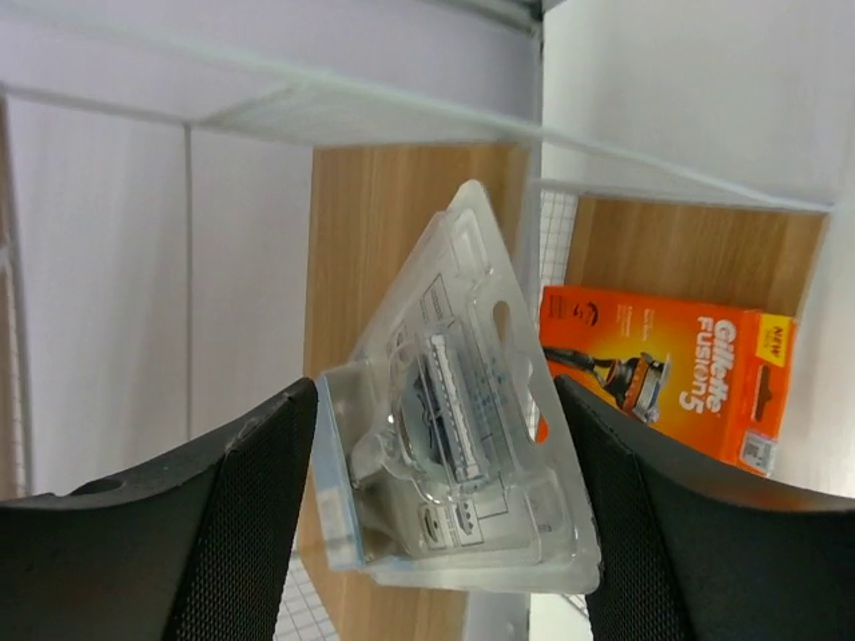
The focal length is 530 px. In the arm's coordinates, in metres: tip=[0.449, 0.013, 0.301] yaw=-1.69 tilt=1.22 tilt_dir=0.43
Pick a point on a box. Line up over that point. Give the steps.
Box: at (696, 370)
Spot straight below the gripper: (825, 364)
Error right in the picture ≈ -0.061 m
Error up in the picture ≈ -0.004 m
Picture right, in the arm's axes = (cos(yaw), sin(yaw)) = (cos(-1.69), sin(-1.69)) = (-0.119, -0.993)
Picture up, in the arm's axes = (-sin(yaw), cos(yaw)) = (0.993, -0.119)
Move = error right × picture right + error up × picture up = -0.061 × (-0.119, -0.993) + (-0.004) × (0.993, -0.119) = (0.003, 0.061) m
New position = tip + move = (0.449, 0.013) + (0.003, 0.061) = (0.452, 0.074) m
Distance to move = √(0.003² + 0.061²) = 0.061 m
Lined up to begin with (within 0.02 m)? 0.061 ≥ 0.02, so no
